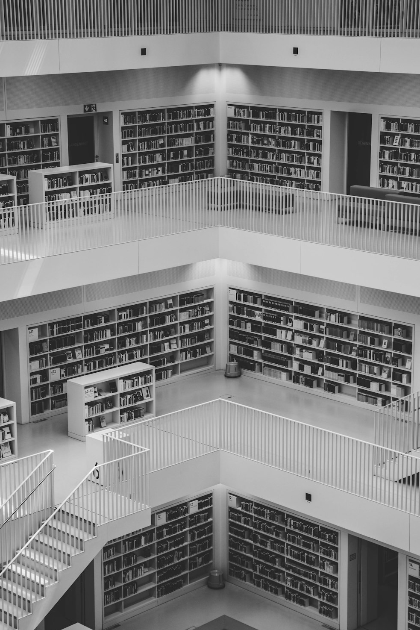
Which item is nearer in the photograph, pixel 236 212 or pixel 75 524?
pixel 75 524

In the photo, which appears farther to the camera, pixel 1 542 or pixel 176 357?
pixel 176 357

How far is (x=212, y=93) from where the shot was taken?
2048 centimetres

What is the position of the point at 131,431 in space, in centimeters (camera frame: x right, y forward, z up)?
(-112, 1439, -168)

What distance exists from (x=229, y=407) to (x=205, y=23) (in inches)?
309

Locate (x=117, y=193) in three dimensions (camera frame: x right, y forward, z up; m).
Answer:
(-1.55, 16.88, 2.05)

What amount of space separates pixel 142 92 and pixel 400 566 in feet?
33.0

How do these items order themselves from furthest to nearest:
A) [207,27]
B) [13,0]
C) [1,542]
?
[207,27], [13,0], [1,542]

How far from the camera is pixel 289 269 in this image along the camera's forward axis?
55.0 feet

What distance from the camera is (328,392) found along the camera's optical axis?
18090mm

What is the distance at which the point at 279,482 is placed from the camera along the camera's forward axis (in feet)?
47.9

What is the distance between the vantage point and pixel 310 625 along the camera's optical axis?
626 inches

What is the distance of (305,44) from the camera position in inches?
694

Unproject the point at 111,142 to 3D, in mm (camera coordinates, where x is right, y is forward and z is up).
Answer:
(-1867, 19038, 3283)

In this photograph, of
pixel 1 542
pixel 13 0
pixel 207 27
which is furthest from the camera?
pixel 207 27

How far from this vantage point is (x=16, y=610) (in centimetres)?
1218

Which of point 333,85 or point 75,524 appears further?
point 333,85

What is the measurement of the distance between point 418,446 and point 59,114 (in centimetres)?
890

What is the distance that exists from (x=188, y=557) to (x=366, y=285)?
5514 millimetres

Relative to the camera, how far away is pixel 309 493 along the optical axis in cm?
1422

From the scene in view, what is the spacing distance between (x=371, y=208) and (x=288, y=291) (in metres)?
3.00

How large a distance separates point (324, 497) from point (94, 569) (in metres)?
3.96

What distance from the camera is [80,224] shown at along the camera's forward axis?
16316 mm
